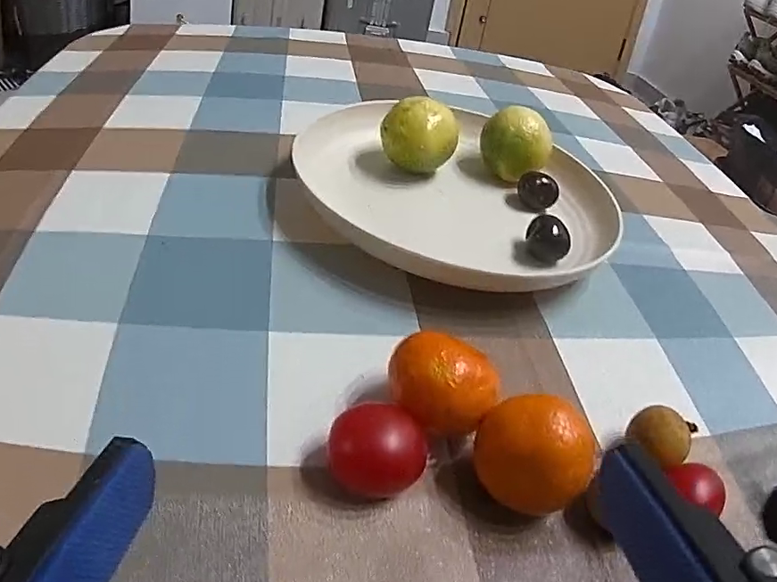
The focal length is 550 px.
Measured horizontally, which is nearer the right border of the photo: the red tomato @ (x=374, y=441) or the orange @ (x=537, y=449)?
The orange
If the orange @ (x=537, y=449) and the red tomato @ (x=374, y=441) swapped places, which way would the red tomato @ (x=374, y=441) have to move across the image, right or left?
Right
